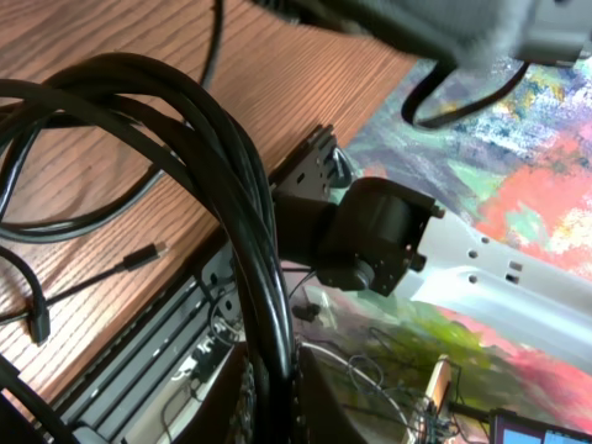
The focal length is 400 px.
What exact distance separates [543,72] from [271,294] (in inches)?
31.68

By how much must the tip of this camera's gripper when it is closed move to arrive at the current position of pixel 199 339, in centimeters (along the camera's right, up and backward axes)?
(-8.0, -6.9, -25.3)

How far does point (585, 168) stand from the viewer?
76.9 centimetres

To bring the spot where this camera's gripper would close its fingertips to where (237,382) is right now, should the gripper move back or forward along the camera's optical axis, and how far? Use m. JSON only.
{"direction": "back", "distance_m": 0.024}

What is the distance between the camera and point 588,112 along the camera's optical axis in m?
0.71

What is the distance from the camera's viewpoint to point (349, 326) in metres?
1.63

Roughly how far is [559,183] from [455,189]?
20.3 cm

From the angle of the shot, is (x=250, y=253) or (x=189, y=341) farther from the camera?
(x=189, y=341)

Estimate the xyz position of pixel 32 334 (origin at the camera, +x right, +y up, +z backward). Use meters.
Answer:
(-0.170, -0.073, -0.249)

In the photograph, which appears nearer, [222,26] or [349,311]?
[222,26]

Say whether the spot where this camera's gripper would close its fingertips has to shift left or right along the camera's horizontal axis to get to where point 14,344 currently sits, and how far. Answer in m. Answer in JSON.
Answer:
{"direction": "left", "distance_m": 0.172}

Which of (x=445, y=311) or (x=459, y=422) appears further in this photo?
(x=459, y=422)

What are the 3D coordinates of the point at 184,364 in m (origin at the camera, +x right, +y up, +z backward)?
(-0.096, -0.122, -0.340)

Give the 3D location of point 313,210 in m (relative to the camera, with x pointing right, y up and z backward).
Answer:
(0.015, 0.010, -0.345)

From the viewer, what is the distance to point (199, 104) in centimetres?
9.6

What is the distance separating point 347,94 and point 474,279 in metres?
0.33

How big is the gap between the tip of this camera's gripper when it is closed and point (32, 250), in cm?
21.8

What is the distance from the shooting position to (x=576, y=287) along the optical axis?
0.28 meters

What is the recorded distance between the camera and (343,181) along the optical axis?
498 millimetres

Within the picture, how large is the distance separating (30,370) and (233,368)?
24.7 cm

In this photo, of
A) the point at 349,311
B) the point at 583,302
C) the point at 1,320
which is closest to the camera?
the point at 1,320

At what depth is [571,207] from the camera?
0.83m

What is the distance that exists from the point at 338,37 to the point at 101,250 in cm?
37.4

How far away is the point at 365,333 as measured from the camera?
1.59 m

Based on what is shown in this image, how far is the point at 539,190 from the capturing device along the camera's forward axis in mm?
844

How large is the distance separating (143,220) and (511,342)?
48.19 inches

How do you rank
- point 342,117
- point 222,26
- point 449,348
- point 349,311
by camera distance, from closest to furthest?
point 222,26
point 342,117
point 449,348
point 349,311
